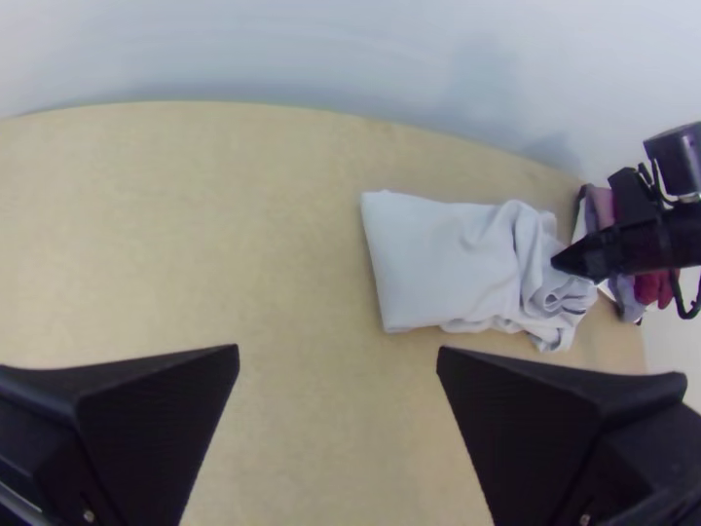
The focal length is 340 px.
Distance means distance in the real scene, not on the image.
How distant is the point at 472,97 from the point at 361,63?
0.660ft

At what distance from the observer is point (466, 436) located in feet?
0.279

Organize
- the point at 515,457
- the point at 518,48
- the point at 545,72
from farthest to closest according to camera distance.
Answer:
the point at 545,72 → the point at 518,48 → the point at 515,457

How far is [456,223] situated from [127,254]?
13.08 inches

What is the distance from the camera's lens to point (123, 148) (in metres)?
0.304

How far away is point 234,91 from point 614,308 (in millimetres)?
757

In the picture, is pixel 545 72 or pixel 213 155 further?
pixel 545 72

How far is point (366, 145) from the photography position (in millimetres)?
419

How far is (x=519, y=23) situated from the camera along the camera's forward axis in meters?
0.331

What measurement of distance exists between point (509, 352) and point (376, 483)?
22.6cm

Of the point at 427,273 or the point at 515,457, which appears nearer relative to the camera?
the point at 515,457

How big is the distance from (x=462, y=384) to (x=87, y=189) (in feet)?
1.252

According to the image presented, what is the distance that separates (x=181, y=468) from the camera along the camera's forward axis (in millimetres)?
64

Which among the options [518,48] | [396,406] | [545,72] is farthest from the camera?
[545,72]

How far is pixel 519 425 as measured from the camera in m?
0.063

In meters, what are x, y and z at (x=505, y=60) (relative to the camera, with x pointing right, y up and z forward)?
(0.236, 0.303, 0.399)

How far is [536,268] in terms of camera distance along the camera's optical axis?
1.077 feet

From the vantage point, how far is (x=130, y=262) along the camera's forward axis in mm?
268

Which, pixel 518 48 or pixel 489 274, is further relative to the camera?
pixel 518 48

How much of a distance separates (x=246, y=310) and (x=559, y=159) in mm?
764

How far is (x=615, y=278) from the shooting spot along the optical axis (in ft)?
1.484

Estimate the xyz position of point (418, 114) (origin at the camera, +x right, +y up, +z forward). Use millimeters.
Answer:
(110, 239, 497)

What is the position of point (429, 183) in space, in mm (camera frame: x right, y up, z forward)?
(106, 106, 431)
